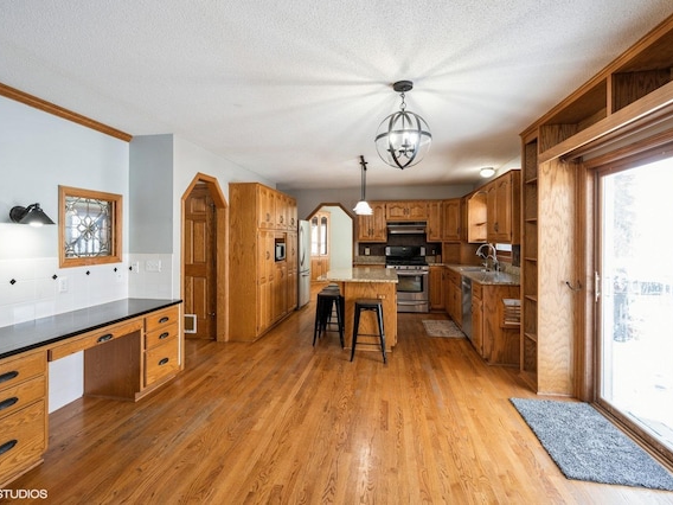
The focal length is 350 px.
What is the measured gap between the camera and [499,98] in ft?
9.16

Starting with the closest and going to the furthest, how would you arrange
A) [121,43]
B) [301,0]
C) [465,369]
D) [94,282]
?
[301,0], [121,43], [94,282], [465,369]

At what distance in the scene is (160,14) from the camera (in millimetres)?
1682

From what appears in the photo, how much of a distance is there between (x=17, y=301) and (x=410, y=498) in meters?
3.00

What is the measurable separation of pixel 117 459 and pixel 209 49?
8.52ft

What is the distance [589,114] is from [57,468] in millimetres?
4658

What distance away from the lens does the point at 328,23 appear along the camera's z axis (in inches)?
69.3

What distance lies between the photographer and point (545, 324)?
10.4ft

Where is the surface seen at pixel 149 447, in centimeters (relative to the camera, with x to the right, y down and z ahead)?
(-127, 132, 234)

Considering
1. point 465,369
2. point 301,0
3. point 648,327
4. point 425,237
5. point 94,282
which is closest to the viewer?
point 301,0

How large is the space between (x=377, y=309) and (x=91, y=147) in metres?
3.34

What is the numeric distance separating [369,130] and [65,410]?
12.1ft

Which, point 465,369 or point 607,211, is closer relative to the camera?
point 607,211

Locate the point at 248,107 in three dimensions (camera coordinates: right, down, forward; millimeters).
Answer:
(-742, -1216, 2908)

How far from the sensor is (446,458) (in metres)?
2.27

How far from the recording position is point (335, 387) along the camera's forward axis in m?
3.36

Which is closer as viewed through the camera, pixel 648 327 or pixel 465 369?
pixel 648 327

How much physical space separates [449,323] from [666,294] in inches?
145

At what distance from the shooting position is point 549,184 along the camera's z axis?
313cm

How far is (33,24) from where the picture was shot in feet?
5.68

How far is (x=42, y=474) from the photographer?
2.05m

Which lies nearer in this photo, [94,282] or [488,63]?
[488,63]

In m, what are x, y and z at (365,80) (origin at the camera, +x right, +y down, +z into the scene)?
(0.20, -1.19, 2.41)
